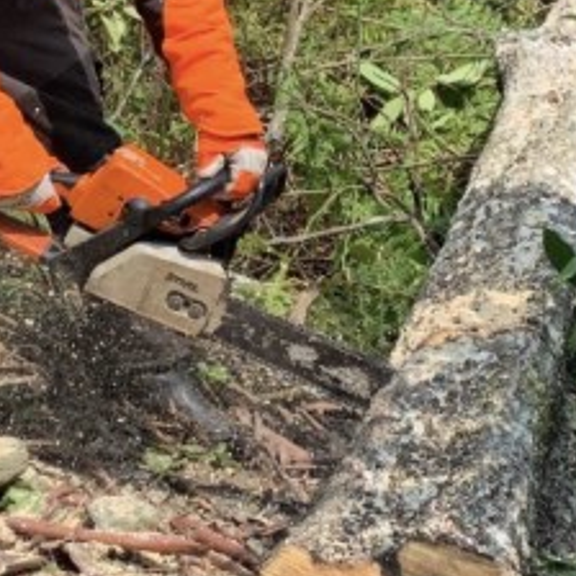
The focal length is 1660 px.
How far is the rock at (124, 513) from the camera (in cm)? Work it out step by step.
Edges: (86, 510), (162, 514)
True size ≈ 15.3 cm
Size in the image = sqrt((162 - 86)^2 + (514 - 510)^2) = 76 px
Distance from the camera = focal length * true size / size in the image = 1660 * 15.3 / 76 = 334.2 cm
